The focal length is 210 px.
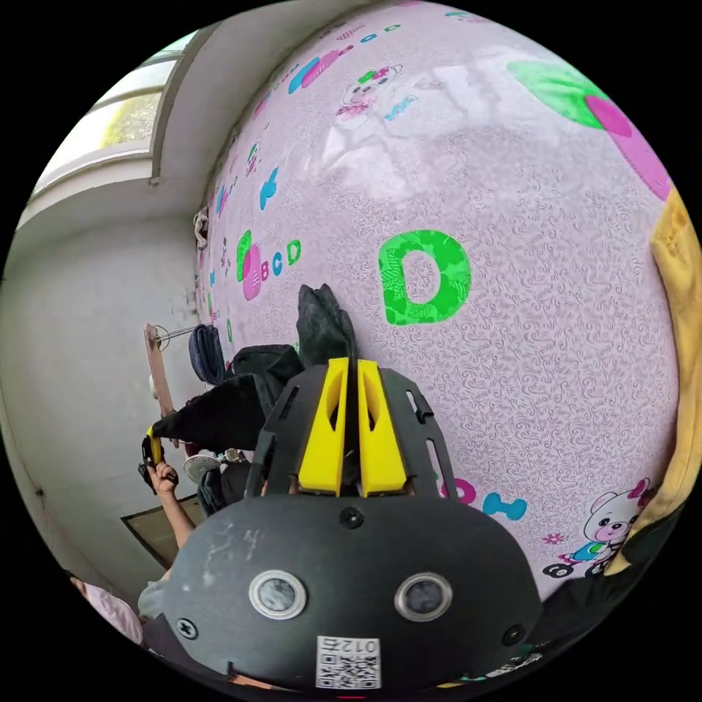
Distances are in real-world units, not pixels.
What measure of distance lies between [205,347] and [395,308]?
0.975m

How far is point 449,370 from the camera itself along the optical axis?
176 millimetres

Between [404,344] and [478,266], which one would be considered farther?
[404,344]

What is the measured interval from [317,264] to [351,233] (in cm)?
7.4

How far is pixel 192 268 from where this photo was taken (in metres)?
1.403

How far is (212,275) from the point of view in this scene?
87.1 centimetres

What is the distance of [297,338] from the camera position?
351mm

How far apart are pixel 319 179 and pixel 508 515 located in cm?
50.1

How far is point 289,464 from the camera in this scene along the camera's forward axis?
0.062 meters

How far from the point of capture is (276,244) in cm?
35.2

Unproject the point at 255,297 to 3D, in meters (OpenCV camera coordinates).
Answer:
(-0.240, -0.155, 0.465)

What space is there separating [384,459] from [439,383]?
14.0cm

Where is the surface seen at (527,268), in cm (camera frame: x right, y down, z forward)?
(13.1, -6.9, 11.1)

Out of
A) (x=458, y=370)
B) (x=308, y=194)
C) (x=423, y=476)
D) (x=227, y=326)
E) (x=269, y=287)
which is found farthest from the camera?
(x=227, y=326)

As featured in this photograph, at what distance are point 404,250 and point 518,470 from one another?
0.239 metres

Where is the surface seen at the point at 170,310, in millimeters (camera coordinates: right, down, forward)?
(-1540, -424, 1303)

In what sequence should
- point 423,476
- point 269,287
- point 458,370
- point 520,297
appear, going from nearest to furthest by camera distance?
1. point 423,476
2. point 520,297
3. point 458,370
4. point 269,287

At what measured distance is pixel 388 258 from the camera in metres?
0.198

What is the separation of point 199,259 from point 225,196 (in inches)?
37.40

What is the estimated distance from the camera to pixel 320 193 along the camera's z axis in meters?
0.245

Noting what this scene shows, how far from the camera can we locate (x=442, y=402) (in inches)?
7.31

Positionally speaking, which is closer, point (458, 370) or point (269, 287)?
point (458, 370)

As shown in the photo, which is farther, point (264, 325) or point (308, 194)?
point (264, 325)
